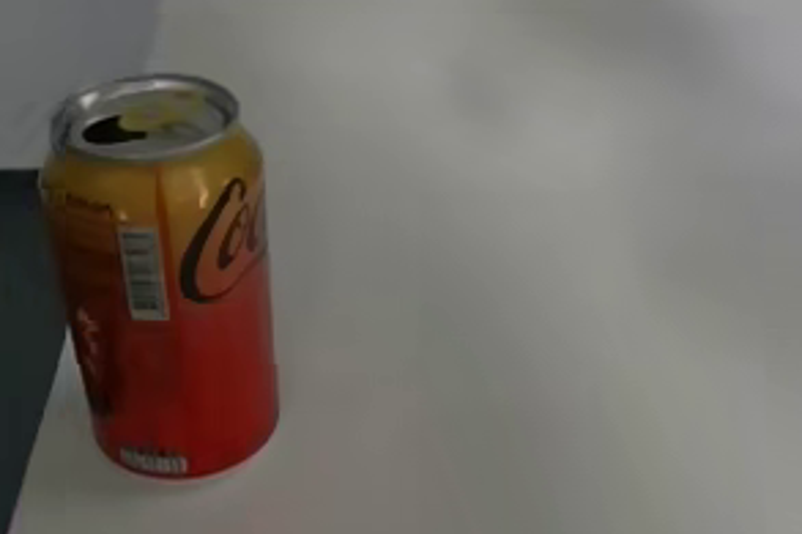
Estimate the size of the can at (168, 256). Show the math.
Real span ≈ 12.5 cm
Opposite edges: (131, 82), (214, 473)
Span in pixels = sqrt((214 - 131)^2 + (473 - 82)^2) = 400 px
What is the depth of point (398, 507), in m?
0.350
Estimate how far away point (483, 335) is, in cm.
42.7
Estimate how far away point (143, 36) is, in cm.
187.8
